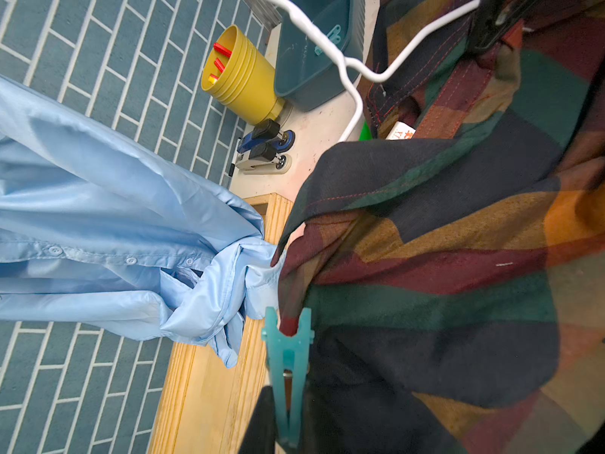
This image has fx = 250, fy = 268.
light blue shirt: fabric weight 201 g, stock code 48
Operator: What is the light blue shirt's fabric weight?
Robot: The light blue shirt's fabric weight is 201 g.
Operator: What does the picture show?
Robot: A teal clip is at the edge of a multicolored plaid garment on a white hanger, with a light blue satiny shirt, a yellow cup and a teal container nearby against blue-grey tiles.
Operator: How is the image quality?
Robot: The photo is evenly lit and mostly clear.
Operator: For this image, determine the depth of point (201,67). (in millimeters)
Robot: 611mm
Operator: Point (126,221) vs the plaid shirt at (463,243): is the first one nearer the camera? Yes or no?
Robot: no
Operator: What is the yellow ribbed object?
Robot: A cup holding red items
